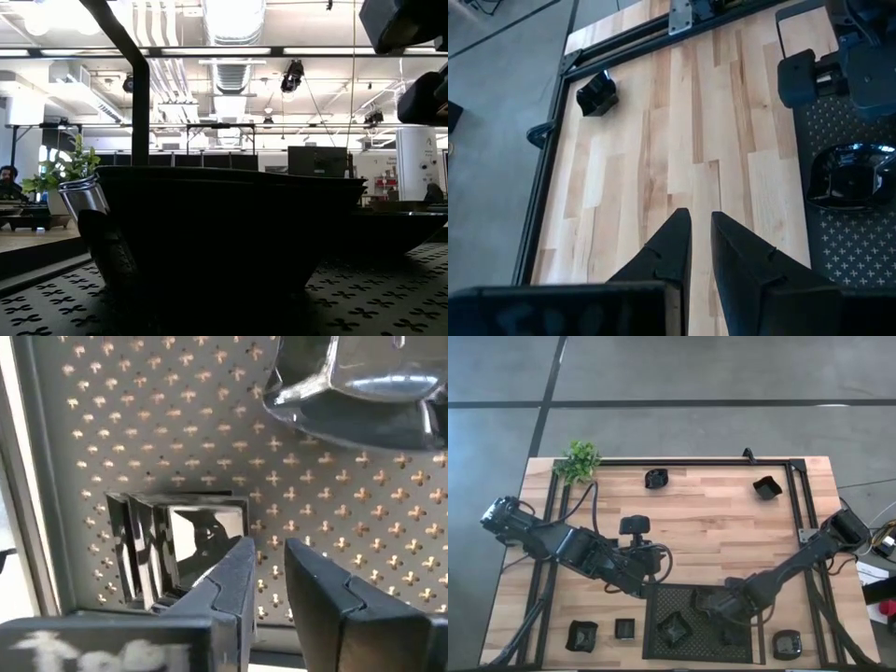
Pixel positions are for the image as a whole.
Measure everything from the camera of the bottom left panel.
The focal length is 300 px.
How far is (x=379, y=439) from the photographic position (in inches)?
4.25

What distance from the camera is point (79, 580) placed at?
0.619 ft

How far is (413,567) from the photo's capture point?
0.439 feet

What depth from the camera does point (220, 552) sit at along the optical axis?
15.7 centimetres

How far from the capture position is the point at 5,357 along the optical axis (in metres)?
0.17

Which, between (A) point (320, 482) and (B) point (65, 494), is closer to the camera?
(A) point (320, 482)

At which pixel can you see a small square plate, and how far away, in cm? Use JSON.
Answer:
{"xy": [178, 546], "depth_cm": 16.4}

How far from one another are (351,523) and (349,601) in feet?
0.27

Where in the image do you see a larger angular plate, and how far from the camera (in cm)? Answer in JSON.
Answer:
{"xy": [398, 383], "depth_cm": 11.6}

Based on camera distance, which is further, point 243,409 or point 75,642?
point 243,409

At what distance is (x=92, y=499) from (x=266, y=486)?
9.7cm

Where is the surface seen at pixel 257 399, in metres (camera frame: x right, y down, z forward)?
(0.015, -0.048, 0.136)

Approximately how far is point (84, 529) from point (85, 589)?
38mm

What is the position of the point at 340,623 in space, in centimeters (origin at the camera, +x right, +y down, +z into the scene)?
(2.5, 2.5, 6.1)

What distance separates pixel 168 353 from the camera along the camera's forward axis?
0.14 m

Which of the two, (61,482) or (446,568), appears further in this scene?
(61,482)

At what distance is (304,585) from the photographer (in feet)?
0.28

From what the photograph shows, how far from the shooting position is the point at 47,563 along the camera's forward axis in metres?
0.19

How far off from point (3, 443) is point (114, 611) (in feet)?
0.38
